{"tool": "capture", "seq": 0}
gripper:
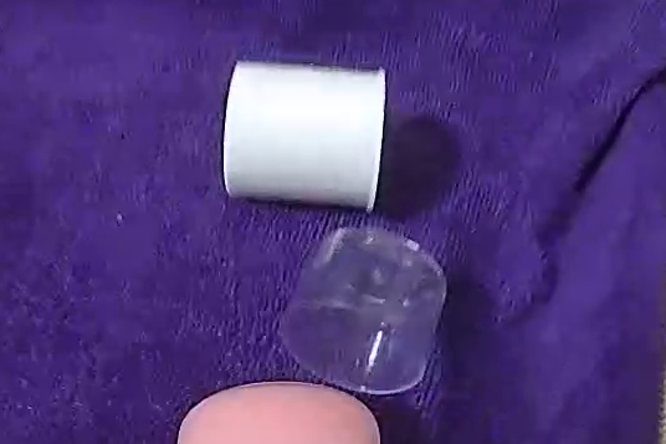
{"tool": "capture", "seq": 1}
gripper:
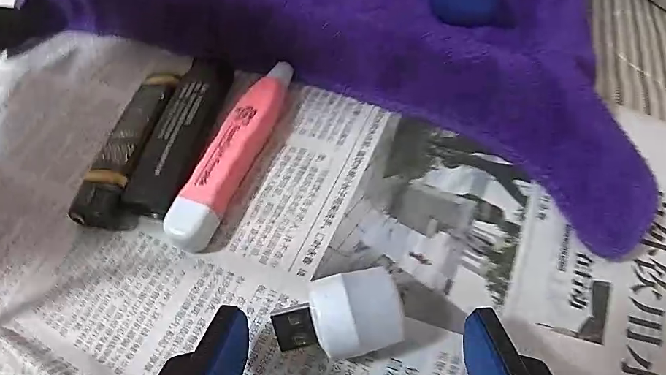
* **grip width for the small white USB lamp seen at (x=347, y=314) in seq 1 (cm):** 2.2
